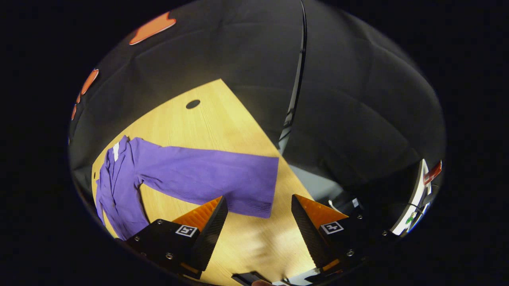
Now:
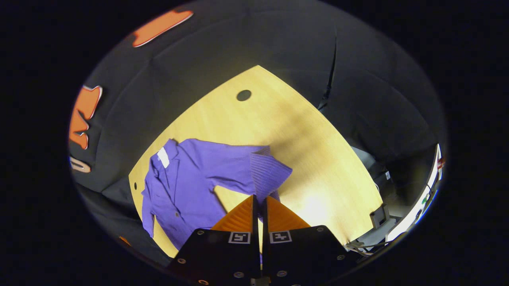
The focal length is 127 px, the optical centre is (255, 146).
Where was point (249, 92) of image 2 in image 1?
[198, 102]
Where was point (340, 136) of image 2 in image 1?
[273, 147]
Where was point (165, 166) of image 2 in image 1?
[115, 159]
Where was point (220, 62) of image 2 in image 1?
[183, 71]
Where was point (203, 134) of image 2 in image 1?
[148, 135]
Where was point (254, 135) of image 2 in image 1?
[184, 140]
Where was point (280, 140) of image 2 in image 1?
[205, 149]
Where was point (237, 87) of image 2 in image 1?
[192, 97]
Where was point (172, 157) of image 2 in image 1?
[121, 151]
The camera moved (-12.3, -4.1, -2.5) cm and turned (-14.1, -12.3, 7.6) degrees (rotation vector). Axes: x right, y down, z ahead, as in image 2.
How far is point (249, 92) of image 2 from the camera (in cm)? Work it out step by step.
Match in image 1: (198, 102)
Lens distortion: too large to triangulate
Depth ~ 40.2 cm
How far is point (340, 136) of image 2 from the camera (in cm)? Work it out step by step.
Match in image 1: (273, 147)
Lens distortion: too large to triangulate
Depth ~ 26.9 cm
